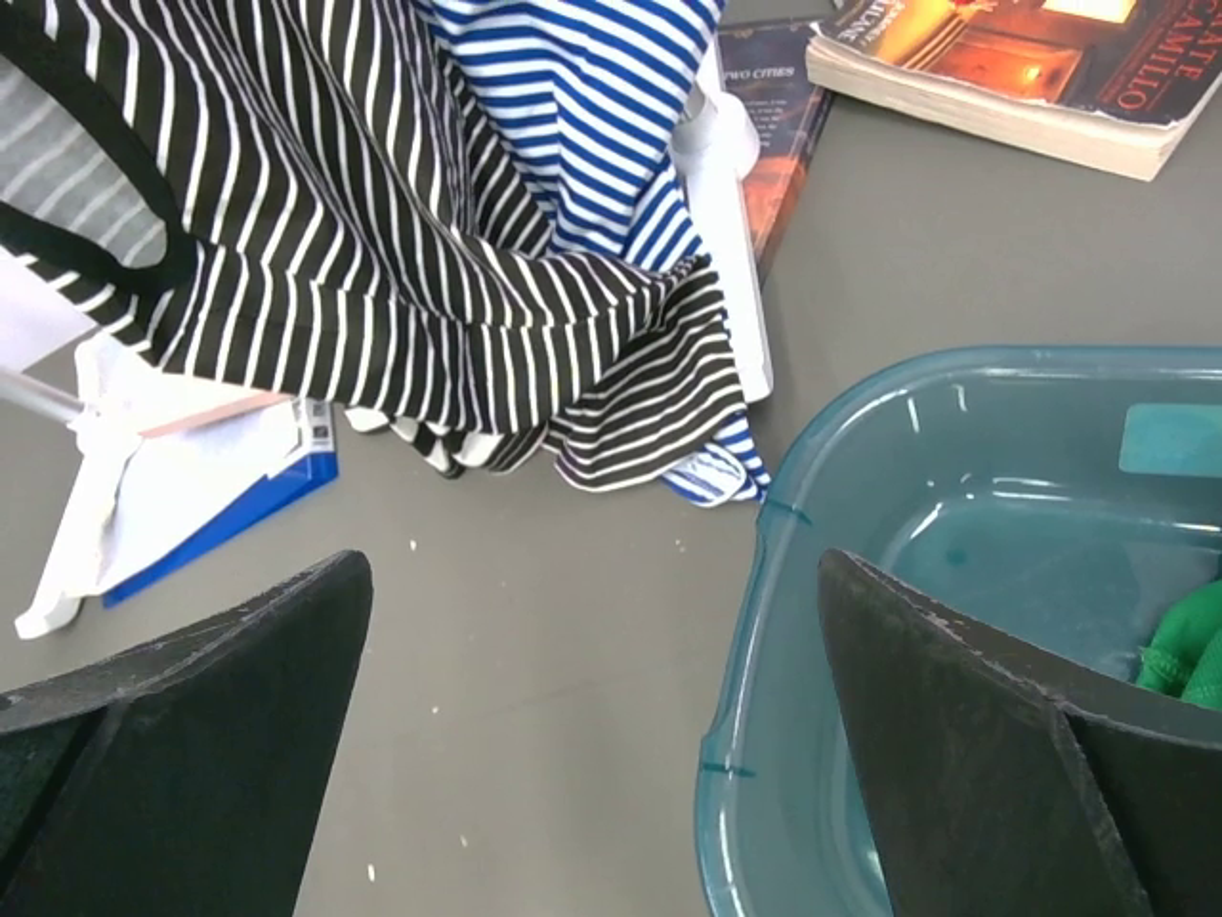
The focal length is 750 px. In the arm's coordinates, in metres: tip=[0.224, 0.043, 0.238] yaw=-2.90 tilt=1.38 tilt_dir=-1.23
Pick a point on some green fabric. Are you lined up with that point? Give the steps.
Green fabric: pixel (1180, 660)
Where the gripper would land if lowered straight down: (801, 706)
Gap right in the image: about 0.133 m
Gap up in the image: about 0.009 m
Image right, in the arm's axes = (cos(yaw), sin(yaw)) = (cos(-2.90), sin(-2.90)) = (-0.971, -0.239)
Image up, in the arm's axes = (-sin(yaw), cos(yaw)) = (0.239, -0.971)
Move = gap right * image right + gap up * image up = 0.133 * (-0.971, -0.239) + 0.009 * (0.239, -0.971) = (-0.127, -0.041) m
Goal = tip + move = (0.224, 0.043) + (-0.127, -0.041) = (0.097, 0.002) m
Distance to move = sqrt((-0.127)^2 + (-0.041)^2) = 0.133 m
Lined up (within 0.02 m)? 0.133 >= 0.02, so no
